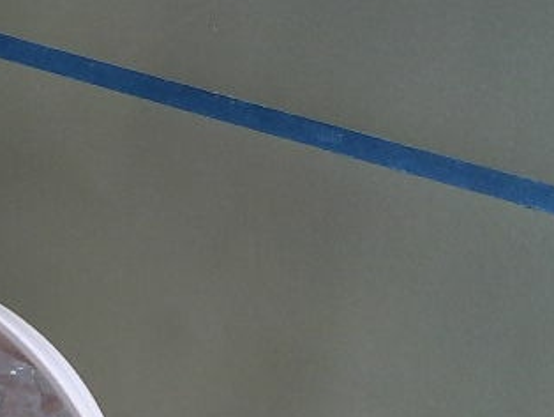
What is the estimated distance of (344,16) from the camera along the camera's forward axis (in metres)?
0.325

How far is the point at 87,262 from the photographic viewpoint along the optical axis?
0.327 meters

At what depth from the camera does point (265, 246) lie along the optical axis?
32.5 centimetres

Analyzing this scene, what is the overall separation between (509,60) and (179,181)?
0.134 m

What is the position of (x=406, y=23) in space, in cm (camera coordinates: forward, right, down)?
(32.4, 5.0, -7.1)

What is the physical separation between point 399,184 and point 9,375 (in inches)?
6.52

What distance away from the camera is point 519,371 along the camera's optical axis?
12.65 inches

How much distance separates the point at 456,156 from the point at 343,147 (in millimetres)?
42

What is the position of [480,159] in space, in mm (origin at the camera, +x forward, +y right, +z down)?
(323, 76, -19)

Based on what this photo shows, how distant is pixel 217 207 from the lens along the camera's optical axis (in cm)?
32.6

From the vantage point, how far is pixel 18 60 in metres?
0.329

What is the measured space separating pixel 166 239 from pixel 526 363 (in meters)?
0.144

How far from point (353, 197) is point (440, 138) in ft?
0.129

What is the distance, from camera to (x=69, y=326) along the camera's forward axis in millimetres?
326

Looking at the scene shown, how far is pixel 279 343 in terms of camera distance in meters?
0.324

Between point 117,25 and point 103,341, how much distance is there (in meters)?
0.129

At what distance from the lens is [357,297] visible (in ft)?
1.061

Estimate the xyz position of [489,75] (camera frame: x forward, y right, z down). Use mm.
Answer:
(323, 80, -51)
